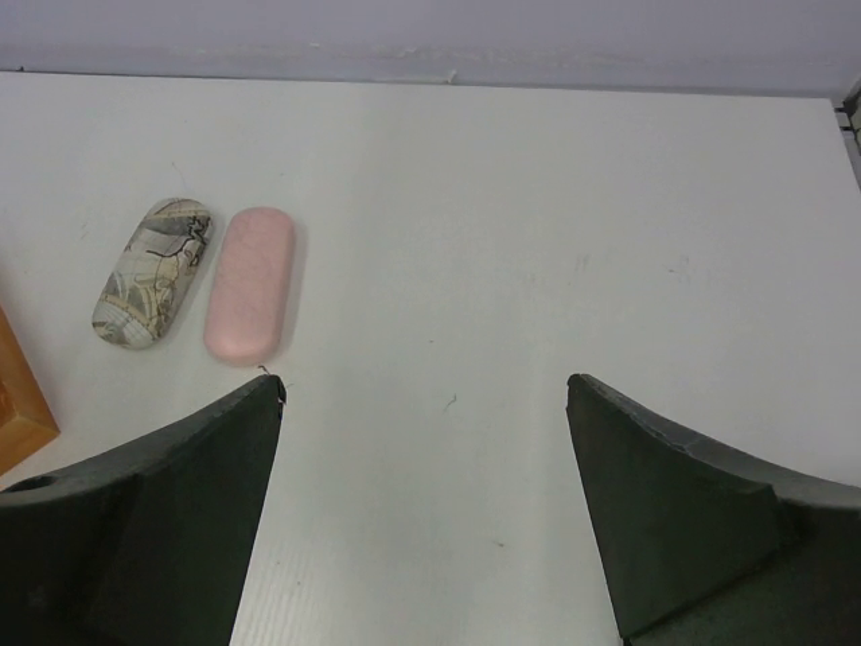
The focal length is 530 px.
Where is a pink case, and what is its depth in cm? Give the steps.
Position in the image: (252, 276)
Opposite edges: (215, 280), (287, 292)
Size in pixels = √((287 − 215)² + (292 − 280)²) = 73 px
True size ≈ 6.2 cm
Depth = focal length × true size ÷ size in pixels = 530 × 6.2 ÷ 73 = 45.0 cm
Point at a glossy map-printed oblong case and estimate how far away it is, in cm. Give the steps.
Position in the image: (139, 303)
Opposite edges: (121, 256), (186, 288)
Size in pixels = √((186 − 121)² + (288 − 256)²) = 72 px
True size ≈ 6.2 cm
Depth = focal length × true size ÷ size in pixels = 530 × 6.2 ÷ 72 = 45.6 cm
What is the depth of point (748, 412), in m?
0.403
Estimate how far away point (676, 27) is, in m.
0.552
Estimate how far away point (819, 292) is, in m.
0.450
